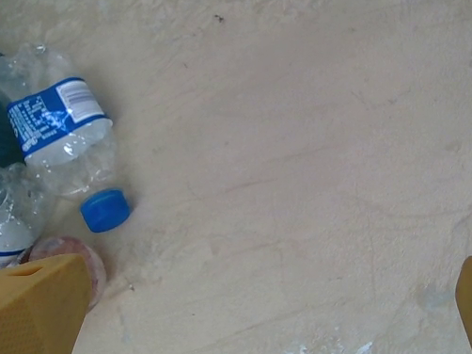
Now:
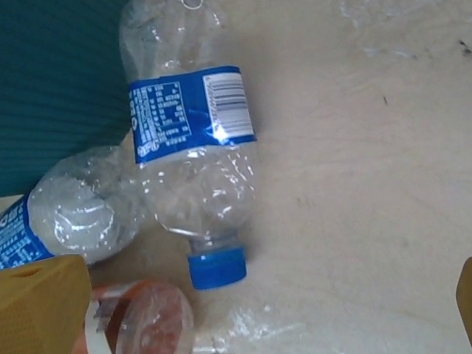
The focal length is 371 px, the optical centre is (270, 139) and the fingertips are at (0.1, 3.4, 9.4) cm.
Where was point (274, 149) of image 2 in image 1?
[129, 126]
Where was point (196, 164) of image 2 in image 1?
[68, 145]
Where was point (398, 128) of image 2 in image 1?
[198, 78]
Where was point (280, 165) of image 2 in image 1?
[136, 134]
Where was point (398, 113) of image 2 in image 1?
[195, 69]
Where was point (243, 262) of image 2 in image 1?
[125, 201]
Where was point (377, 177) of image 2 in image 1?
[196, 112]
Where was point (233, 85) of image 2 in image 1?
[79, 87]
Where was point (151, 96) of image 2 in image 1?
[22, 109]
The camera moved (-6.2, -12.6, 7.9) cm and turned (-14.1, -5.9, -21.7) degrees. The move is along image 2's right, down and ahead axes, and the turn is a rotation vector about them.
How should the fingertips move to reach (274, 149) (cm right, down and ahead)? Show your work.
Same point in image 1: (129, 126)
Lens distortion: small
Without the rotation = (129, 126) rotated by (14.1, 5.9, 21.7) degrees = (196, -10)
Shift in y = -10 - 149 = -159 px
Pixels from centre = -10 - 139 = -149 px
Depth = (focal length · move down - pixels from centre · move ahead) / shift = (371 · (-12.6) - (-149) · 7.9) / (-159) = (-4674.6 - (-1177.1)) / (-159) = -3497.5 / (-159) = 22.0 cm
Right of the camera = (x - centre x) · depth / focal length = (274 - 270) · 22.0 / 371 = 0.2 cm
Down from the camera = (y - centre y) · depth / focal length = (149 - 139) · 22.0 / 371 = 0.6 cm
Offset = (right, down, depth) - fingertips = (0.2, 0.6, 22.0) - (0.1, 3.4, 9.4) = (0.1, -2.8, 12.6) cm
Between the fingers? no
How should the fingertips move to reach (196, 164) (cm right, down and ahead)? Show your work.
Same point in image 1: (68, 145)
Lens distortion: small
Without the rotation = (68, 145) rotated by (14.1, 5.9, 21.7) degrees = (135, -13)
Shift in y = -13 - 164 = -177 px
Pixels from centre = -13 - 139 = -152 px
Depth = (focal length · move down - pixels from centre · move ahead) / shift = (371 · (-12.6) - (-152) · 7.9) / (-177) = (-4674.6 - (-1200.8)) / (-177) = -3473.8 / (-177) = 19.6 cm
Right of the camera = (x - centre x) · depth / focal length = (196 - 270) · 19.6 / 371 = -3.9 cm
Down from the camera = (y - centre y) · depth / focal length = (164 - 139) · 19.6 / 371 = 1.3 cm
Offset = (right, down, depth) - fingertips = (-3.9, 1.3, 19.6) - (0.1, 3.4, 9.4) = (-4.0, -2.1, 10.2) cm
Between the fingers? no
